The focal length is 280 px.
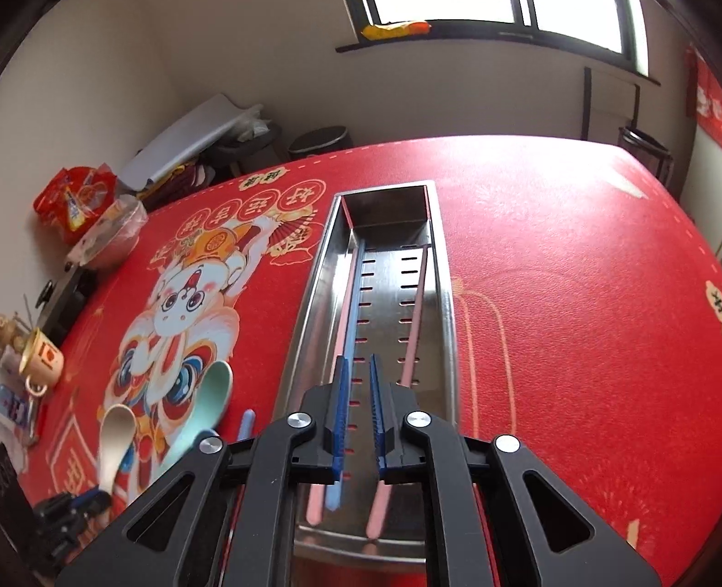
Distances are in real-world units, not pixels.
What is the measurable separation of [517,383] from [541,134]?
125.2 centimetres

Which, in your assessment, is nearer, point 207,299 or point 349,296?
point 349,296

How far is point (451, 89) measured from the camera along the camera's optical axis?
84.9 cm

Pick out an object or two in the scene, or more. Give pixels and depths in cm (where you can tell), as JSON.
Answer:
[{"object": "long metal tray", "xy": [437, 287]}, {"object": "blue chopstick", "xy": [350, 324], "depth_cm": 21.2}]

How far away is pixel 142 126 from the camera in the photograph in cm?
73.0

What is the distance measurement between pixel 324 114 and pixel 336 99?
0.087 metres

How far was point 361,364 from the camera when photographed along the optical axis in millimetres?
190

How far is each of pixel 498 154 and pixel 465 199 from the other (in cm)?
13.9

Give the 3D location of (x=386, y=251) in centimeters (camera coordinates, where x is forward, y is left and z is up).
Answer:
(25.7, -2.4, 3.8)

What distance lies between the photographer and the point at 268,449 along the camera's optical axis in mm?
60

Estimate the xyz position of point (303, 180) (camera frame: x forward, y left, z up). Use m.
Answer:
(0.405, 0.088, 0.174)

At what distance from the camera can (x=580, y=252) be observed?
203 mm

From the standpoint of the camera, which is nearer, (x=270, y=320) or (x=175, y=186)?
(x=270, y=320)

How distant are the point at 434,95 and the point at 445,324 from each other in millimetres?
1103

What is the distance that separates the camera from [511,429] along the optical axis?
13.7 centimetres

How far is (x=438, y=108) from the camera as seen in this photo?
92.0 centimetres

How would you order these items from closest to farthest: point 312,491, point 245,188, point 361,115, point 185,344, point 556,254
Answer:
point 312,491, point 556,254, point 185,344, point 245,188, point 361,115

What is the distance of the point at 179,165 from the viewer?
0.690 meters
